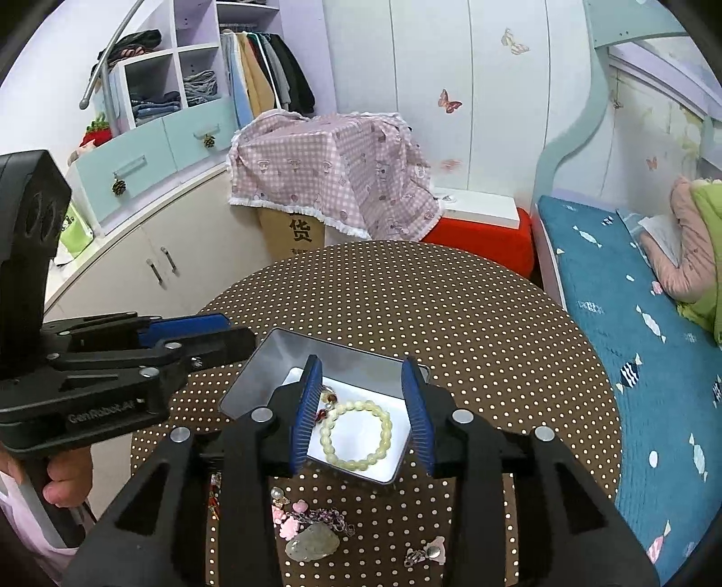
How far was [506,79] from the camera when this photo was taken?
90.6cm

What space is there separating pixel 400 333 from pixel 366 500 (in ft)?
0.61

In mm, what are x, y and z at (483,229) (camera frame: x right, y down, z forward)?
(562, -296, 1161)

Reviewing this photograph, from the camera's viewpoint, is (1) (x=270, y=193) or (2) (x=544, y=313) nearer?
(2) (x=544, y=313)

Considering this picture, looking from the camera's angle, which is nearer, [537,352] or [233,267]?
[537,352]

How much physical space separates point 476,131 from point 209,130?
125.4cm

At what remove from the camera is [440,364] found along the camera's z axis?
10.85 inches

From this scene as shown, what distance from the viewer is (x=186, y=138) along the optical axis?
794 mm

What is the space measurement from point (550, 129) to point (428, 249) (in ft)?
4.09

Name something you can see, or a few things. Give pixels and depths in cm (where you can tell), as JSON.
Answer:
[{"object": "silver tin box", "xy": [253, 379], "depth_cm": 22.6}, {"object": "red stool", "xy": [488, 239], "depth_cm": 118.2}, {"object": "round polka-dot table", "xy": [451, 316], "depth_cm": 32.4}, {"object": "blue bed", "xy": [632, 361]}, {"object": "pale stone pendant", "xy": [312, 544]}, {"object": "pink checked cloth", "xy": [334, 181], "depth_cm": 84.5}]

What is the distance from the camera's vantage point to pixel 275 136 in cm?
90.6

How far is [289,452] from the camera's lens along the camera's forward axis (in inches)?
2.58

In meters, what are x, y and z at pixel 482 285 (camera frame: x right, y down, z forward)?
(0.167, -0.012, 0.356)

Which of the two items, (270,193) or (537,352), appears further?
(270,193)

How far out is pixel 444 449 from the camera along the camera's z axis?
0.07 metres

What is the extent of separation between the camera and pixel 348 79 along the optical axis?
1.19m

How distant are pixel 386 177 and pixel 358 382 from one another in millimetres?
1098

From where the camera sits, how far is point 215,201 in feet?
3.06
